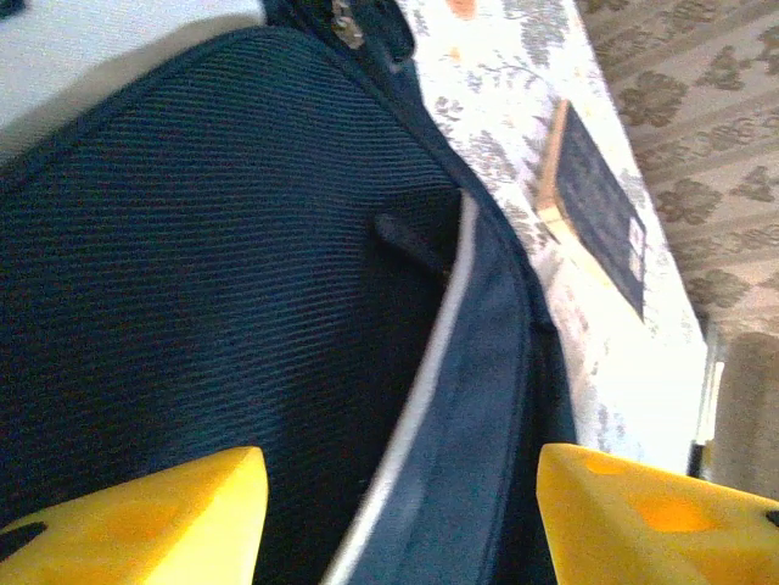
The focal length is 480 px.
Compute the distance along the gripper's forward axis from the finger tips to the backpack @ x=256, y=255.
~0.046 m.

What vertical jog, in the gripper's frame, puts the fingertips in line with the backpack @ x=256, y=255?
0.027 m up.

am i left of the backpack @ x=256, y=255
No.

